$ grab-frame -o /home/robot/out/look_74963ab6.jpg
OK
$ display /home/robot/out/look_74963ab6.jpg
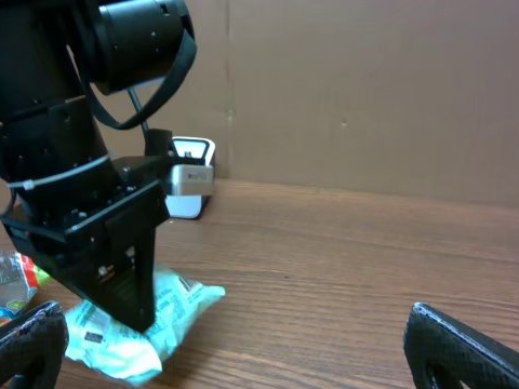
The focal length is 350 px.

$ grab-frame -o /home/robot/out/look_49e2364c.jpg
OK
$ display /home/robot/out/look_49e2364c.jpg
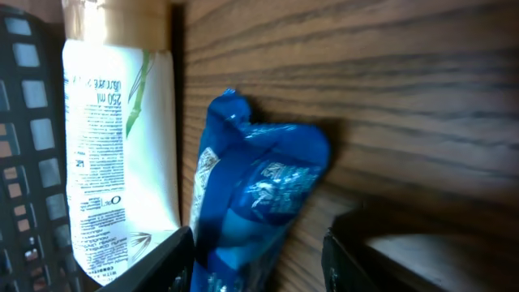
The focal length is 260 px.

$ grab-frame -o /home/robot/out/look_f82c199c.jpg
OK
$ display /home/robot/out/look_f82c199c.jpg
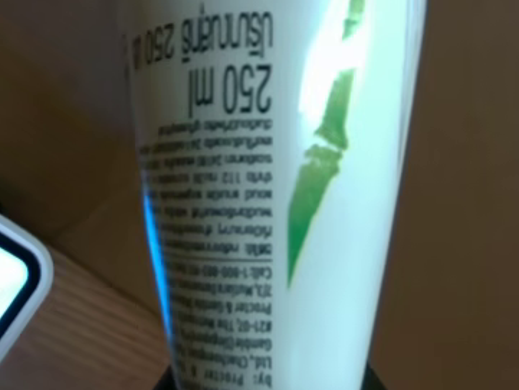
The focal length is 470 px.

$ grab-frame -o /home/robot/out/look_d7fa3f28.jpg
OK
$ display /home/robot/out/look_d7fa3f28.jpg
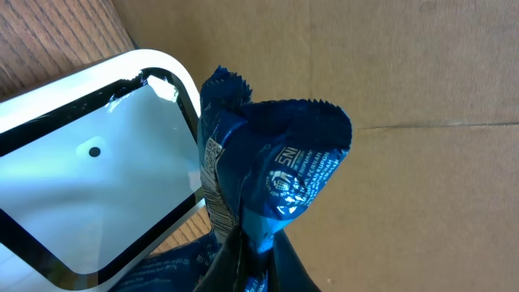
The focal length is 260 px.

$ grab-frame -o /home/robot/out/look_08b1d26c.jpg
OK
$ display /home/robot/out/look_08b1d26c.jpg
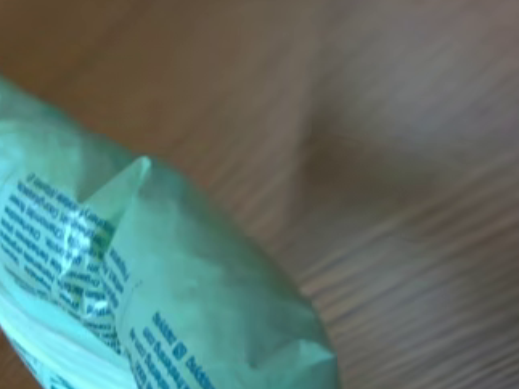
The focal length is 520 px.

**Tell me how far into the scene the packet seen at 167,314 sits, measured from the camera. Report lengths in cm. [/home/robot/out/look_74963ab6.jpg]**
24.5 centimetres

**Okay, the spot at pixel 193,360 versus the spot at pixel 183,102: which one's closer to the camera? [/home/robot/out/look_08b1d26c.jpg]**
The spot at pixel 193,360

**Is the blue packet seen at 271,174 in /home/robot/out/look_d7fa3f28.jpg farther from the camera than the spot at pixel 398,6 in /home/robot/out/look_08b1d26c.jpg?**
No

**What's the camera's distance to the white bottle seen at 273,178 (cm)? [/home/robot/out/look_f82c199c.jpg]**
5.6 centimetres

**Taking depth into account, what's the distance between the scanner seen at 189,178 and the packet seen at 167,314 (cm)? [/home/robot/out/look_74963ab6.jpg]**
9.8 centimetres

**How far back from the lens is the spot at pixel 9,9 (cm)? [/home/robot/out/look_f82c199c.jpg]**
22.9 centimetres

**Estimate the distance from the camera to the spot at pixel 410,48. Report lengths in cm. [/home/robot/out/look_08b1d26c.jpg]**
27.9 centimetres

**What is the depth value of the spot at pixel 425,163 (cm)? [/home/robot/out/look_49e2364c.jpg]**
7.2 centimetres

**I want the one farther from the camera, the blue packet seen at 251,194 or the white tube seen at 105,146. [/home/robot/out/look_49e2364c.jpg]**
The white tube

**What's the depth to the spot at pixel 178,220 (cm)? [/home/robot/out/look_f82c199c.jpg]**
6.0 centimetres

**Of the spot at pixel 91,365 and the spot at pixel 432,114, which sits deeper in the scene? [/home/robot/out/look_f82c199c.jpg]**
The spot at pixel 91,365

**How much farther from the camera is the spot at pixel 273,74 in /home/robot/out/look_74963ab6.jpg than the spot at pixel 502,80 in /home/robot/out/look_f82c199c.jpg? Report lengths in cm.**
36.8 centimetres

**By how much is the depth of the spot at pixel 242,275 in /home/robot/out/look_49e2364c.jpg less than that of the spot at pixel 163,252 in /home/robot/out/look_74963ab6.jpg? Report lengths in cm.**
35.1 centimetres

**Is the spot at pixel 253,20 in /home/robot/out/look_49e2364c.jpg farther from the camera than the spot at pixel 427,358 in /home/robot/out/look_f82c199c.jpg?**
No

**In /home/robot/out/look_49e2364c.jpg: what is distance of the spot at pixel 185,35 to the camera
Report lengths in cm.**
13.9 centimetres

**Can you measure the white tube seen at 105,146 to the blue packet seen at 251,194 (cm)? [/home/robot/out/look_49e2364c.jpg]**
9.3 centimetres

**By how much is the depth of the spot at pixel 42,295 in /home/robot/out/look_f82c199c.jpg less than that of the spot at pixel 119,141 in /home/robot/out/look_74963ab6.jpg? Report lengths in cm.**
41.5 centimetres

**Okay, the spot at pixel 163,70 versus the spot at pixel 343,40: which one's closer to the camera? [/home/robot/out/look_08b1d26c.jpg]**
The spot at pixel 343,40

